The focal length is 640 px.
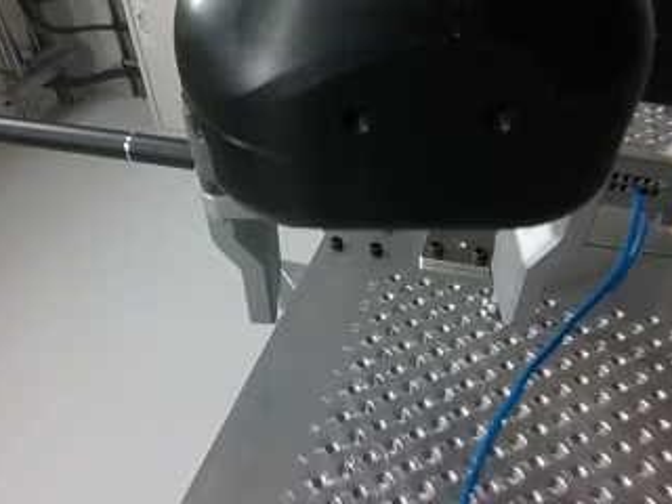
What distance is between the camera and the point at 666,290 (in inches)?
16.14

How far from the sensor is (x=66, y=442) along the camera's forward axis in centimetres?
118.3

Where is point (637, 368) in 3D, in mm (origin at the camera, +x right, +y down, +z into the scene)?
(171, 66, 361)

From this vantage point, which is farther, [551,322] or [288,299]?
[288,299]

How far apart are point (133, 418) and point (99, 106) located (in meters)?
1.372

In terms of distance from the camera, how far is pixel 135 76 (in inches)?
87.01

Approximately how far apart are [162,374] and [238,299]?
0.255m

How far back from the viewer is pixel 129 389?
50.30 inches

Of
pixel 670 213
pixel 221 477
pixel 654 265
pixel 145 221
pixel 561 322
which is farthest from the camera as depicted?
pixel 145 221

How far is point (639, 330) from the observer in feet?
1.270

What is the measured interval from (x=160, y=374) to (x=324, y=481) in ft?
3.483

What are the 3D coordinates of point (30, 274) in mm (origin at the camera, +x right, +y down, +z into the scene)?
(-749, 54, 1576)

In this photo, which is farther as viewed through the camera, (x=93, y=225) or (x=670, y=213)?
(x=93, y=225)

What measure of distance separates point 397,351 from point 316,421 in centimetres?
6.8

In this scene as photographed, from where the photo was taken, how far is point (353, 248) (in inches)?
18.15

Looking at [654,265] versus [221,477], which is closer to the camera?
[221,477]

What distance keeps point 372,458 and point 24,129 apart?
1.863ft

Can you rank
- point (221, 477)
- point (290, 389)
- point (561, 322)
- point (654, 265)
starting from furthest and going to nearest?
point (654, 265)
point (561, 322)
point (290, 389)
point (221, 477)

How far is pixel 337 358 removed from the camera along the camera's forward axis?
37.8 cm

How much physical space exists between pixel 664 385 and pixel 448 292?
135 mm

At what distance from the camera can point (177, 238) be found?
166.1 cm

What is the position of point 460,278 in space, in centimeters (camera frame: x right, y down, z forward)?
(8.4, 1.8, 43.0)

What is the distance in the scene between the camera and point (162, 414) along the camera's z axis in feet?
4.018
